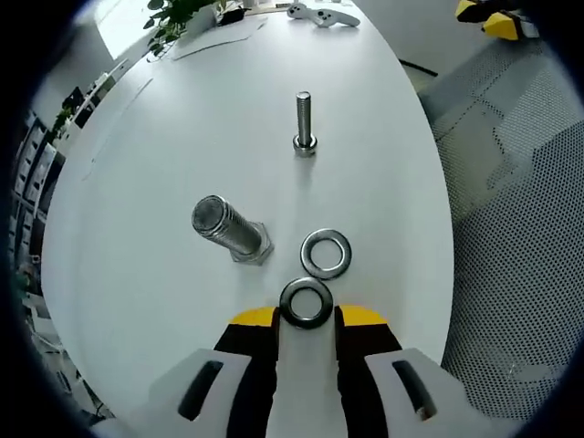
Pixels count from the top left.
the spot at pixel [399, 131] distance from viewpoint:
170 mm
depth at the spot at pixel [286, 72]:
207 mm
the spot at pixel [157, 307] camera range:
124 mm
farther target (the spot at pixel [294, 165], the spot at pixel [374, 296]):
The spot at pixel [294, 165]
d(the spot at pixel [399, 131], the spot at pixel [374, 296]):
162 mm
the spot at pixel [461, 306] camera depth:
124 mm
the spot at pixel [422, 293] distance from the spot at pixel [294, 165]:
149 mm
